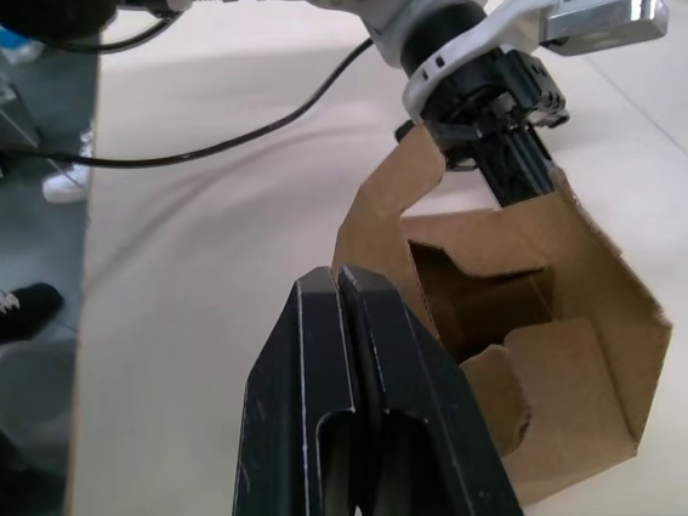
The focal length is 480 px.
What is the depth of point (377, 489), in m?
0.063
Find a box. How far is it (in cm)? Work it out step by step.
Location: (557, 335)
Opposite edges: (394, 151), (634, 454)
Size in pixels = √((634 − 394)² + (454 − 151)²) = 387 px
Actual size ≈ 11.2 cm
Depth = focal length × actual size / size in pixels = 480 × 11.2 / 387 = 13.9 cm
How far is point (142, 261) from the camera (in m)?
0.256
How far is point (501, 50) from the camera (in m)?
0.219
